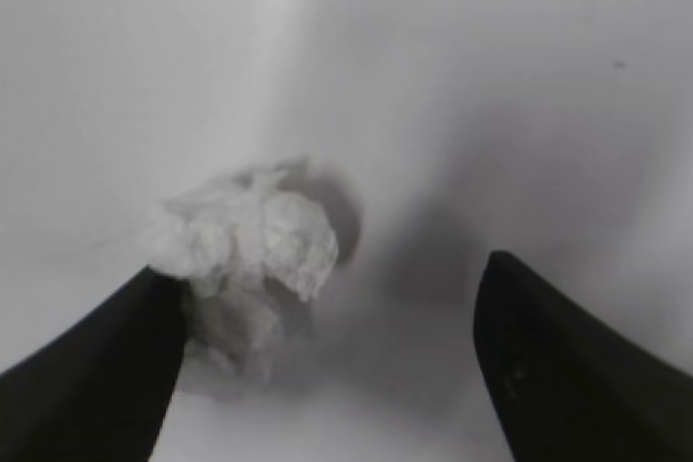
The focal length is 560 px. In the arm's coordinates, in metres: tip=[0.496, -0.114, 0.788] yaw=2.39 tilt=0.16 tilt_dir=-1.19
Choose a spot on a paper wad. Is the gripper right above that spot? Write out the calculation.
Paper wad: at (246, 254)
Spot straight below the gripper: (340, 267)
Offset right in the picture ≈ -0.018 m
Offset up in the picture ≈ 0.012 m
Picture right, in the arm's axes = (cos(yaw), sin(yaw)) = (cos(2.39), sin(2.39)) = (-0.731, 0.683)
Picture up, in the arm's axes = (-sin(yaw), cos(yaw)) = (-0.683, -0.731)
Move = offset right × picture right + offset up × picture up = -0.018 × (-0.731, 0.683) + 0.012 × (-0.683, -0.731) = (0.005, -0.021) m
Goal = tip + move = (0.496, -0.114) + (0.005, -0.021) = (0.501, -0.135) m
Length of the move = √(0.005² + (-0.021)²) = 0.022 m
Lined up (within 0.02 m)? 0.022 ≥ 0.02, so no
